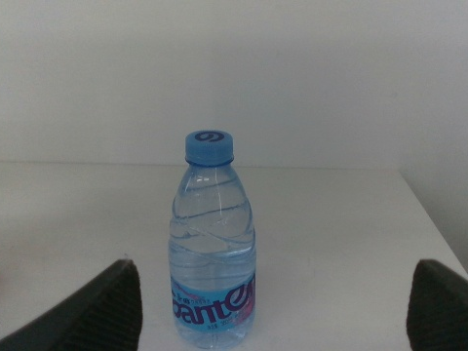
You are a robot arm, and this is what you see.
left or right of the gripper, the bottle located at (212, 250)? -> Going by the photo, left.
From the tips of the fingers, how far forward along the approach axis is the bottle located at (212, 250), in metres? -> Roughly 0.17 m ahead of the tips.
